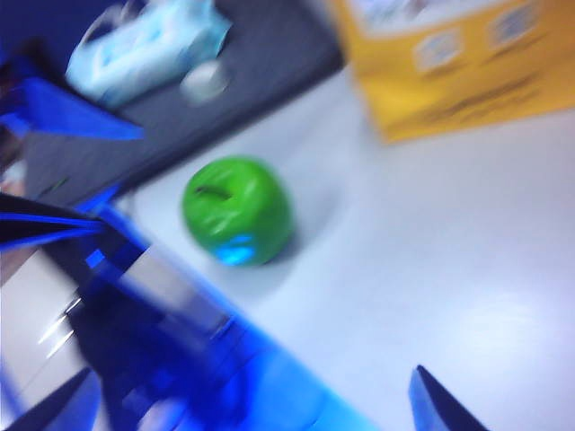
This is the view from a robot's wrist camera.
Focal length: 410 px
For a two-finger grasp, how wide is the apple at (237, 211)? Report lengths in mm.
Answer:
around 73 mm
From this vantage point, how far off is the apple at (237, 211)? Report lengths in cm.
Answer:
around 27.0 cm
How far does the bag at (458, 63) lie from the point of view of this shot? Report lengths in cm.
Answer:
around 24.9 cm
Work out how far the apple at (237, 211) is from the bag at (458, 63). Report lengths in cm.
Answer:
around 16.5 cm
